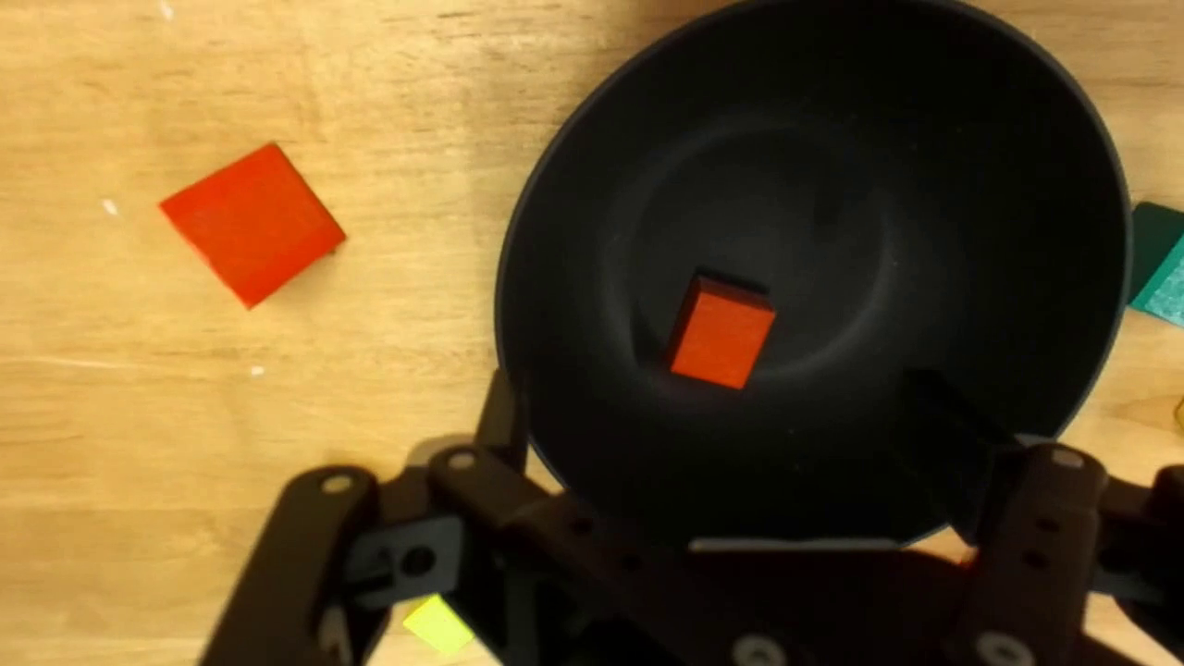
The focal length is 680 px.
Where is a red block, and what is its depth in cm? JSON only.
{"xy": [724, 334], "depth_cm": 23.8}
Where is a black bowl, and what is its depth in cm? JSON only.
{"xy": [1008, 221], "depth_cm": 21.1}
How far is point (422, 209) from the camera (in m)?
0.242
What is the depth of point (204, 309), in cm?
25.9
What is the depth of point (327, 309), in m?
0.258
